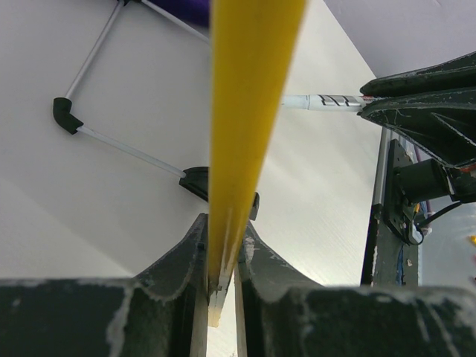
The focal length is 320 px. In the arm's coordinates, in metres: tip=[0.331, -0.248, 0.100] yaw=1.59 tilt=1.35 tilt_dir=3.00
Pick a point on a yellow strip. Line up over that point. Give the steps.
Yellow strip: pixel (254, 24)
Going straight down, the gripper lands at: (140, 253)
Gap right in the image ≈ -0.065 m (measured parallel to the ground, though from here the point appears right of the landing spot)
Gap up in the image ≈ -0.012 m (measured parallel to the ground, though from here the point appears above the landing spot)
Image right, in the arm's axes = (cos(yaw), sin(yaw)) = (cos(1.59), sin(1.59)) = (-0.019, 1.000)
Image up, in the arm's axes = (-sin(yaw), cos(yaw)) = (-1.000, -0.019)
Move = gap right * image right + gap up * image up = -0.065 * (-0.019, 1.000) + (-0.012) * (-1.000, -0.019) = (0.013, -0.065) m
Goal = tip + move = (0.331, -0.248) + (0.013, -0.065) = (0.344, -0.313) m
Length of the move = sqrt(0.013^2 + (-0.065)^2) = 0.066 m
Lined up before moving (within 0.02 m)? 0.066 >= 0.02, so no
